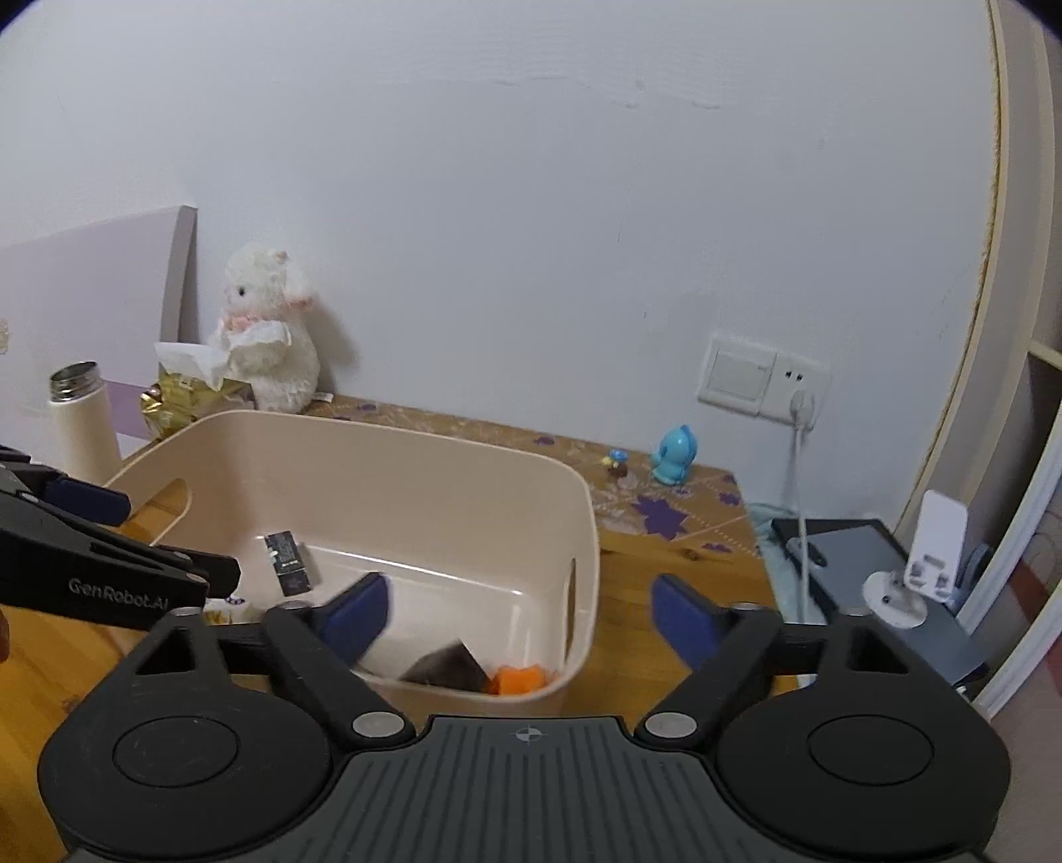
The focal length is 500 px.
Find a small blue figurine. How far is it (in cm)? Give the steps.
Location: (676, 453)
Opposite edges: (660, 483), (688, 427)
Span in pixels = √((688 - 660)² + (483 - 427)²) = 63 px
Real span ≈ 7.5 cm
Depth = focal length × real span / span in pixels = 500 × 7.5 / 63 = 59.5 cm
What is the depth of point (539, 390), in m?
0.644
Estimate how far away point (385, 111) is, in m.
0.498
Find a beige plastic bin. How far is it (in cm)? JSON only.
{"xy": [484, 538], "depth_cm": 37.0}
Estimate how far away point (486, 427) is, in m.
0.659
